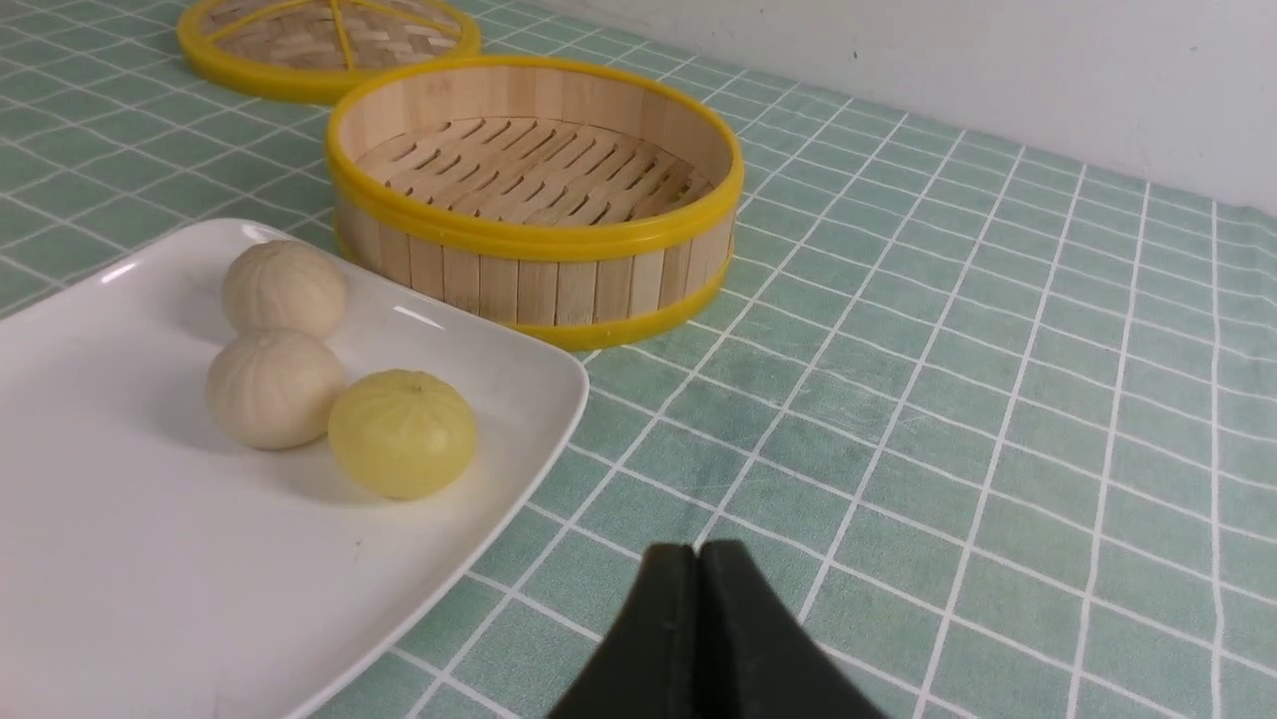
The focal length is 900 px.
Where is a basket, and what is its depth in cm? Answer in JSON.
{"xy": [539, 176], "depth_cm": 54.4}
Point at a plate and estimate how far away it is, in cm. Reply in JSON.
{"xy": [214, 577], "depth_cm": 31.7}
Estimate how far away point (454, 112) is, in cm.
57.2
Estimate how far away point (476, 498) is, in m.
0.357
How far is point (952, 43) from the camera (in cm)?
72.7
